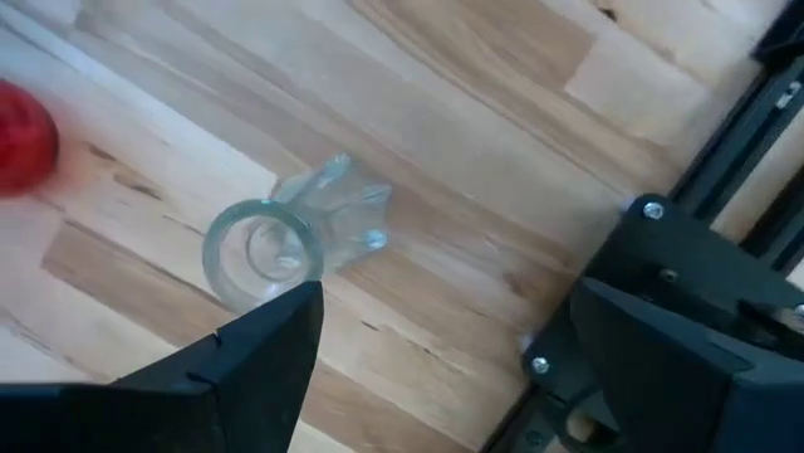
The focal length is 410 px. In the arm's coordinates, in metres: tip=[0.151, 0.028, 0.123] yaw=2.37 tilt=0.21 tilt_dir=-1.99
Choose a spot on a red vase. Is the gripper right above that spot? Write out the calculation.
Red vase: at (29, 137)
Where the gripper would land: (445, 218)
Gap right in the image: about -0.228 m
Gap up in the image: about 0.048 m
Image right, in the arm's axes = (cos(yaw), sin(yaw)) = (cos(2.37), sin(2.37)) = (-0.717, 0.697)
Image up, in the arm's axes = (-sin(yaw), cos(yaw)) = (-0.697, -0.717)
Move = gap right * image right + gap up * image up = -0.228 * (-0.717, 0.697) + 0.048 * (-0.697, -0.717) = (0.130, -0.193) m
Target = tip + move = (0.151, 0.028) + (0.130, -0.193) = (0.281, -0.165) m
Length of the move = sqrt(0.130^2 + (-0.193)^2) = 0.233 m
Lined up (within 0.02 m)? 0.233 >= 0.02, so no
